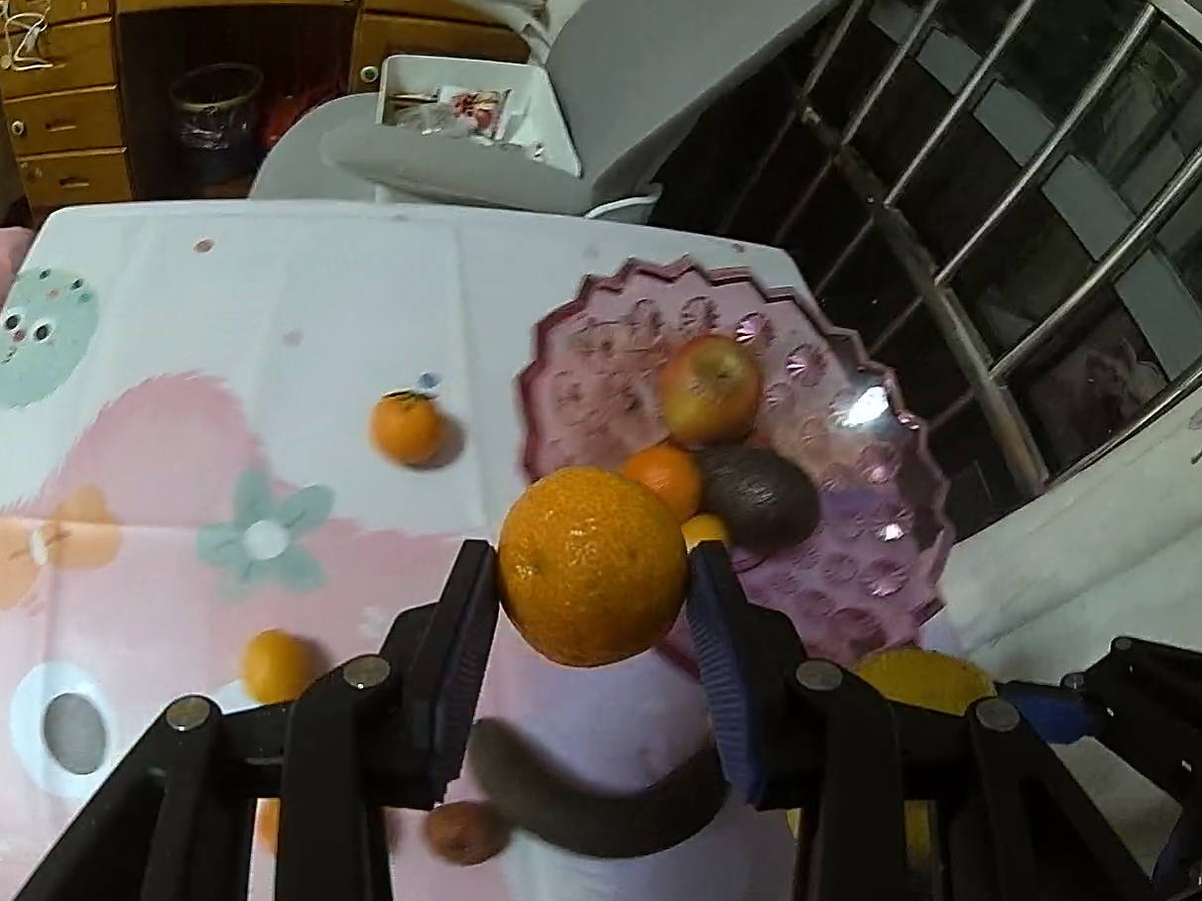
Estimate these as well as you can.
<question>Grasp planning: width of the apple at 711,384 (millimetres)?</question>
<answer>61 millimeters</answer>
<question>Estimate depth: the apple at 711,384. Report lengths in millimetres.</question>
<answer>342 millimeters</answer>
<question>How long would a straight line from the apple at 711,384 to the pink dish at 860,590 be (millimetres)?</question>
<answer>153 millimeters</answer>
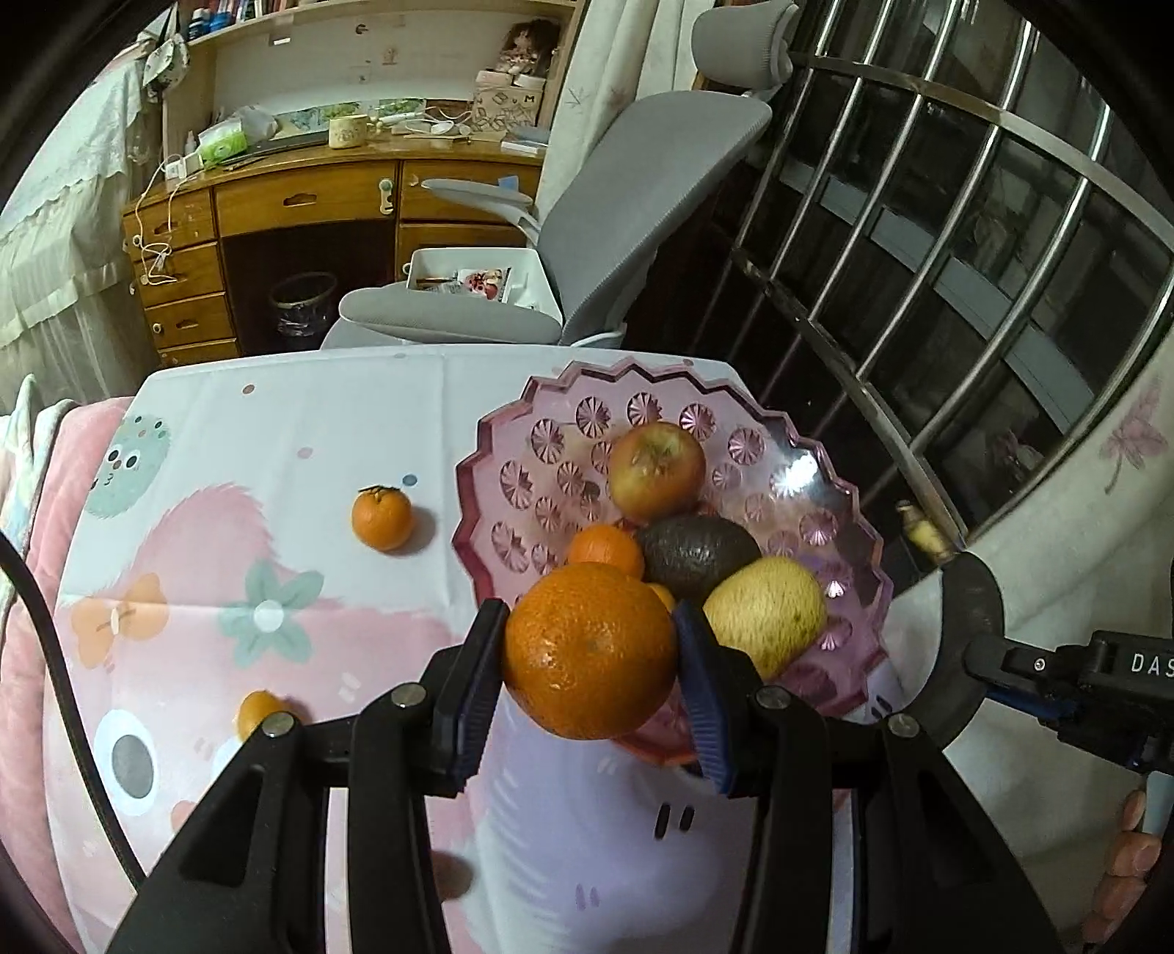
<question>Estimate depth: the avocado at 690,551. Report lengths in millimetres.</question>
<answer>256 millimeters</answer>
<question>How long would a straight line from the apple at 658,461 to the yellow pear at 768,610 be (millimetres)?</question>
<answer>114 millimeters</answer>
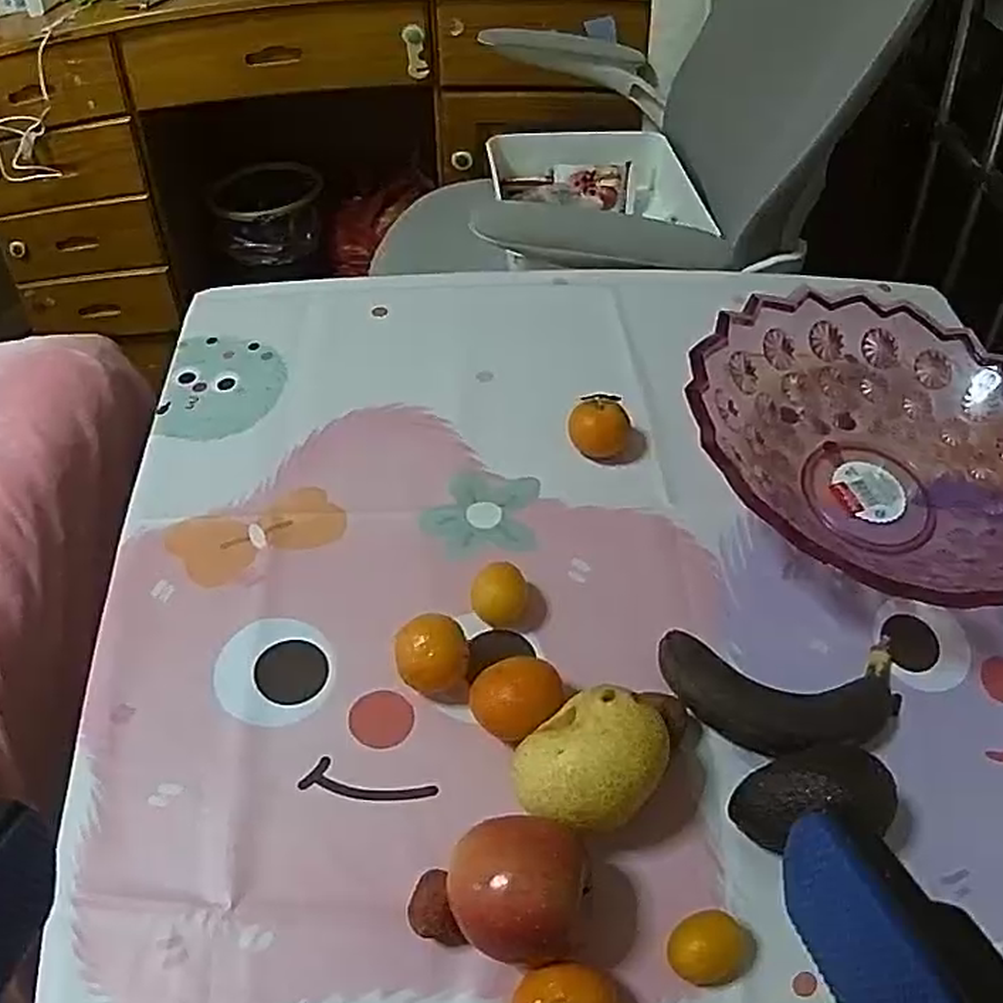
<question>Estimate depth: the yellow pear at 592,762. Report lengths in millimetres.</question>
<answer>364 millimeters</answer>
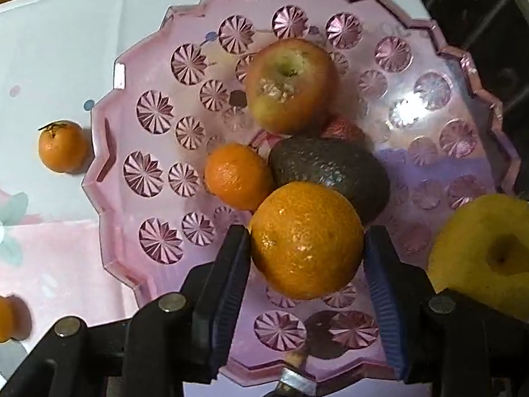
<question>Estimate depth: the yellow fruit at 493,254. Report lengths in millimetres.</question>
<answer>141 millimeters</answer>
